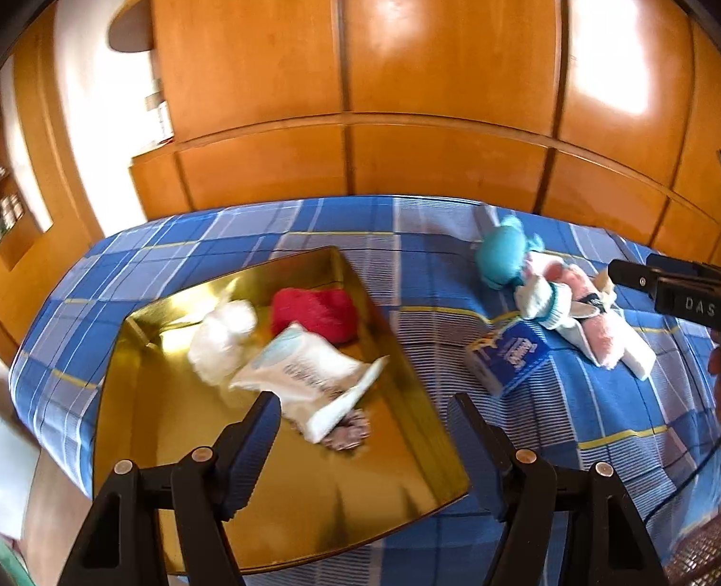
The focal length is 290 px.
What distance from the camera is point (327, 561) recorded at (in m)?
0.133

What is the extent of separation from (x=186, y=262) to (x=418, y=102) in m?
0.467

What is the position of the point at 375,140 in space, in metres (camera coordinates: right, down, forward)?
(0.026, -0.273, 0.473)

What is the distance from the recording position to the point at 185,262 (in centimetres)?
41.7

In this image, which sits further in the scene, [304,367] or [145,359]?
[145,359]

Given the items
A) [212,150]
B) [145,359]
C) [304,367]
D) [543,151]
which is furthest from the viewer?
[212,150]

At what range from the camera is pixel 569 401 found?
207 millimetres

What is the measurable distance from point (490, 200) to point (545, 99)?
0.240 meters

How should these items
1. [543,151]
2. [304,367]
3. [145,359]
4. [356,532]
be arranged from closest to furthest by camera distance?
[356,532], [304,367], [145,359], [543,151]

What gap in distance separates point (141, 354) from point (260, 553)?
10.34 inches

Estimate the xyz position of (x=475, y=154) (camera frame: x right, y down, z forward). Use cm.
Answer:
(20.6, -25.6, 46.0)

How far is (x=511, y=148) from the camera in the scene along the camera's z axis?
17.25 inches

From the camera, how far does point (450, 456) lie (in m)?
0.154

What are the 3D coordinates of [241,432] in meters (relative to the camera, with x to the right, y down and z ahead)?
(-0.038, 0.043, 0.079)

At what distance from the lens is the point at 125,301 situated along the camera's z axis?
35.8 centimetres

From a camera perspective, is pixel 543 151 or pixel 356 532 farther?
pixel 543 151

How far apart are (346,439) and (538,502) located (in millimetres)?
157

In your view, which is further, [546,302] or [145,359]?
[145,359]

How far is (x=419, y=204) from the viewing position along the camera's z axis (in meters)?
0.484

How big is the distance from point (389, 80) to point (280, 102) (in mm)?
195

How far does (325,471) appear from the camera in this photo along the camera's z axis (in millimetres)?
187

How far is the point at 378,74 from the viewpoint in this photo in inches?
15.29

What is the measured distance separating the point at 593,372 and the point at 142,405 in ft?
1.570
